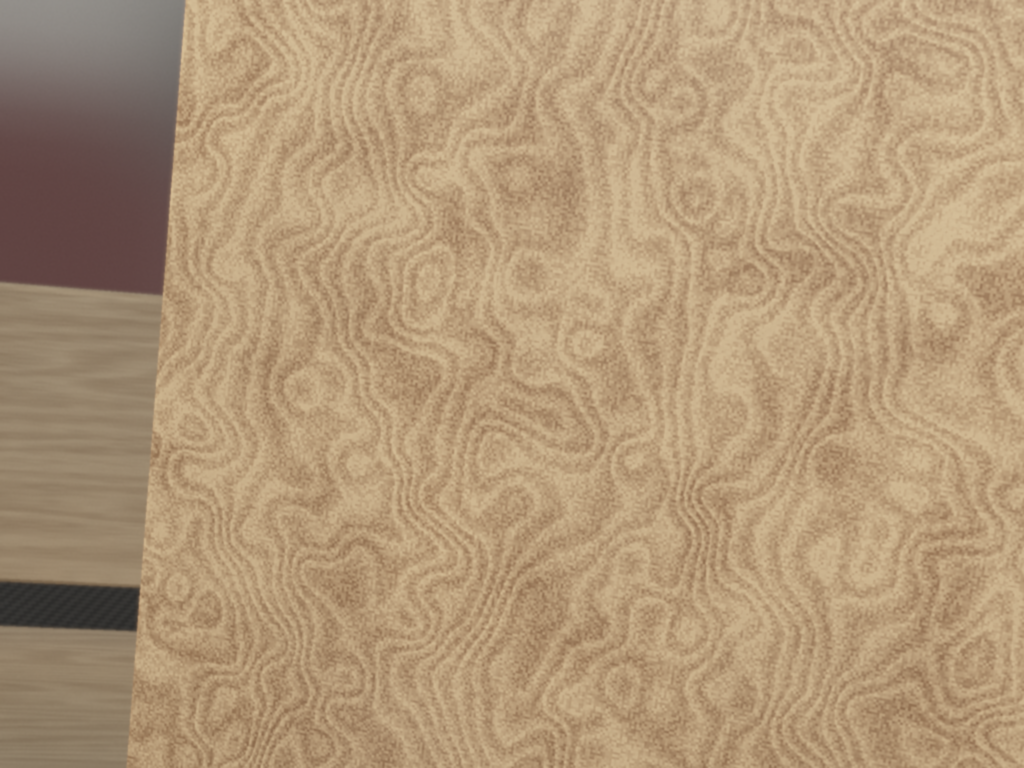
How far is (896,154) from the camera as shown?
0.278 m

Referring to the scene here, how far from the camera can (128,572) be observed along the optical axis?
195.3 centimetres

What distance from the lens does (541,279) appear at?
296 millimetres

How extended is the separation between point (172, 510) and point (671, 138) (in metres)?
0.115

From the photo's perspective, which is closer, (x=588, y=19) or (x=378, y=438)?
(x=588, y=19)

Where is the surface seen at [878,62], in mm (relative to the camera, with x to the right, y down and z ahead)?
(59, -51, 277)

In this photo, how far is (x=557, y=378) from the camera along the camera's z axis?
0.298m

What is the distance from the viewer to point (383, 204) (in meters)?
0.302

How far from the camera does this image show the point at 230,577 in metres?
0.320

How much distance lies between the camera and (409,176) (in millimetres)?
300

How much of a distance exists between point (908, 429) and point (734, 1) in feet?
0.247

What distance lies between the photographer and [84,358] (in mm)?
1896

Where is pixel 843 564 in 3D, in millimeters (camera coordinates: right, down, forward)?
(55, 30, 290)

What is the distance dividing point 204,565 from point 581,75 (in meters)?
0.114

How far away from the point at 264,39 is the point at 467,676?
0.388 ft

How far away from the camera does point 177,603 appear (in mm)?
323

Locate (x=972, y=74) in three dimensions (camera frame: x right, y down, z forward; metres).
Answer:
(0.073, -0.049, 0.273)

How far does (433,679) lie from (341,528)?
0.032 meters

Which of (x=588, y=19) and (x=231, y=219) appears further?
(x=231, y=219)

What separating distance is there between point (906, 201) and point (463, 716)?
11.9 cm
